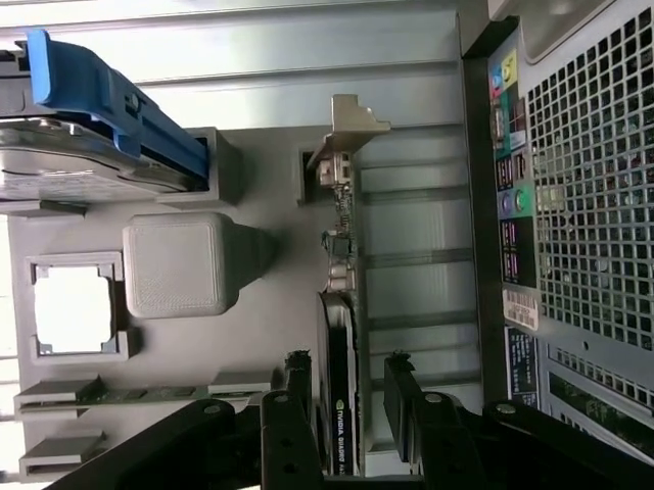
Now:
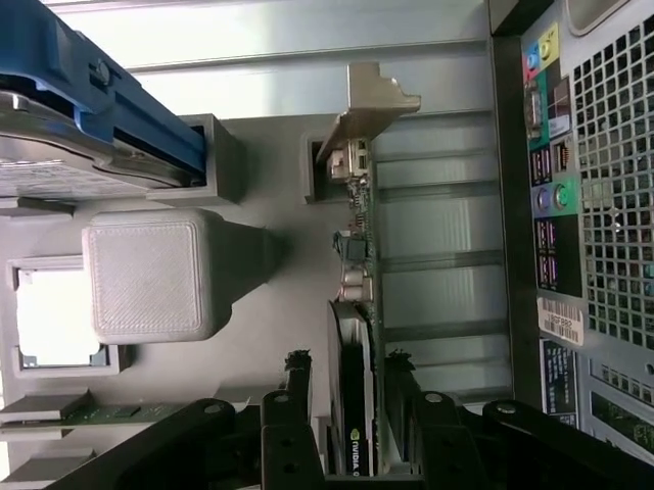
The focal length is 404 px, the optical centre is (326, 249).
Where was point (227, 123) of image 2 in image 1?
[226, 133]
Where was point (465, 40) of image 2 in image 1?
[439, 60]
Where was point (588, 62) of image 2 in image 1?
[538, 87]
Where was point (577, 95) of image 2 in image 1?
[531, 114]
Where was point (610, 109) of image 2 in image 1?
[555, 128]
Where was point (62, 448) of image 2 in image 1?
[75, 429]
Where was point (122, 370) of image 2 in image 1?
[130, 356]
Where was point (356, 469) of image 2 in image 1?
[341, 434]
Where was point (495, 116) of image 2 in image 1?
[465, 129]
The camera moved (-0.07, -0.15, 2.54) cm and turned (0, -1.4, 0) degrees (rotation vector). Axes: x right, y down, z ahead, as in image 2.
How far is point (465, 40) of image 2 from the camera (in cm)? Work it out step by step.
In image 1: (439, 60)
Lens distortion: small
Corrected for the turn = (439, 60) rotated by (0, 1.4, 0) degrees = (450, 59)
Parallax in y = 59 - 40 = 19 px
Pixels from centre = 59 - 249 = -190 px
Depth = (focal length × move down - pixels from centre × move ahead) / parallax = (404 × (-0.15) - (-190) × 2.54) / 19 = (-60.6 - (-482.6)) / 19 = 422 / 19 = 22.2 cm
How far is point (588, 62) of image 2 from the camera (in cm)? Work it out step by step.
In image 1: (538, 87)
Lens distortion: small
Corrected for the turn = (538, 87) rotated by (0, 1.4, 0) degrees = (551, 85)
Parallax in x = 551 - 588 = -37 px
Pixels from centre = 551 - 326 = 225 px
Depth = (focal length × move right - pixels from centre × move ahead) / parallax = (404 × (-0.07) - 225 × 2.54) / (-37) = (-28.28 - 571.5) / (-37) = -599.78 / (-37) = 16.2 cm
